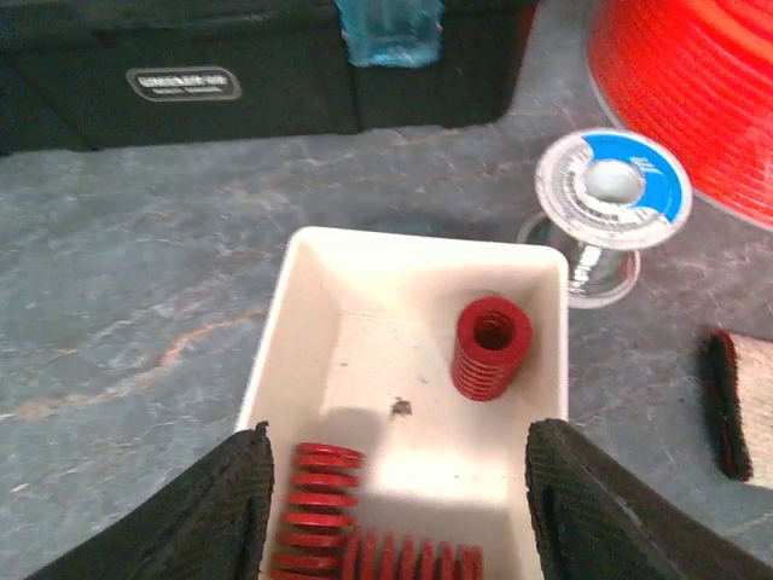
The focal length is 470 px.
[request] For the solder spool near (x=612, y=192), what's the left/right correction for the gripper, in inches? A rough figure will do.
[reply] right: 4in
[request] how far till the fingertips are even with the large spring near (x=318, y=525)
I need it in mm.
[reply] 47mm
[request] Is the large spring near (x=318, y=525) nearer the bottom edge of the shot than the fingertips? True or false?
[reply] true
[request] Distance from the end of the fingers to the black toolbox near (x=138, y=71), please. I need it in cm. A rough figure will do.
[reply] 26cm
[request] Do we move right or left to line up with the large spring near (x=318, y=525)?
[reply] left
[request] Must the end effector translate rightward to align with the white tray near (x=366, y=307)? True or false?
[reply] false
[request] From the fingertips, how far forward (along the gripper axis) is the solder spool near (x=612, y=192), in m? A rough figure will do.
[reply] 0.13m
